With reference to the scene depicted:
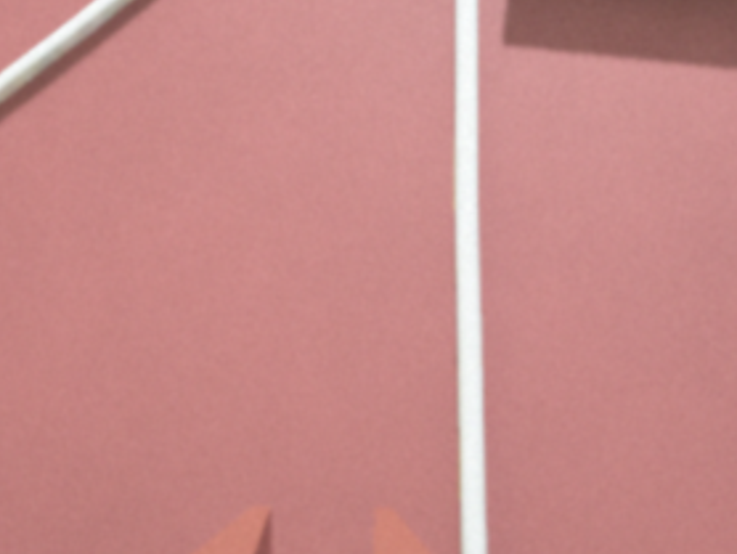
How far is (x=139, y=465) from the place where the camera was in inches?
8.60

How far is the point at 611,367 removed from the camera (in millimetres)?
205

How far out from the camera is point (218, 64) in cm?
23.4

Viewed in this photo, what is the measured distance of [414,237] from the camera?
218mm

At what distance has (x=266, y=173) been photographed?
227 mm

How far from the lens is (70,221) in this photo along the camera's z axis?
0.23 m

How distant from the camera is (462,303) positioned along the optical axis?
208 millimetres

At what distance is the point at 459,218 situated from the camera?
212mm

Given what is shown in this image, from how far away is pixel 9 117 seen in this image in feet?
0.79
